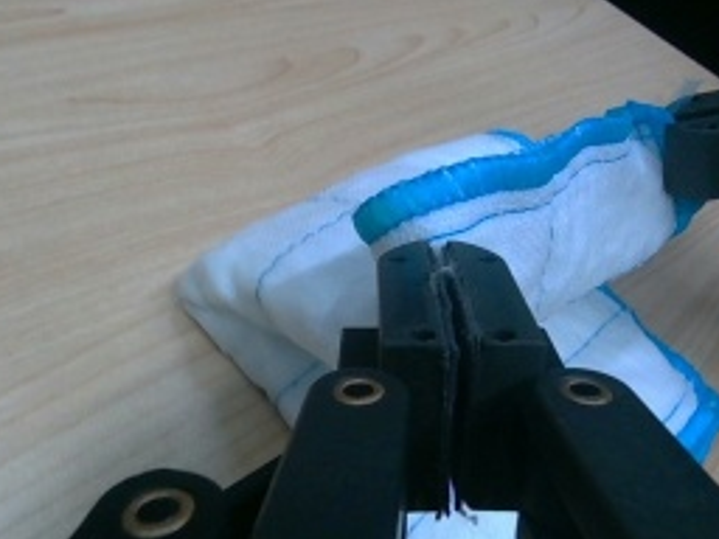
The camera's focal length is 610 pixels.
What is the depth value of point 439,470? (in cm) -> 8.0 cm.
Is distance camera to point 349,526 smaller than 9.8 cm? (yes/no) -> Yes.
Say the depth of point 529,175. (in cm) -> 12.6 cm.
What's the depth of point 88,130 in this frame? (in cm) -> 21.7 cm.
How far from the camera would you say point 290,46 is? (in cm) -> 29.2 cm.
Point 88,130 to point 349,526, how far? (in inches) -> 8.0 in.
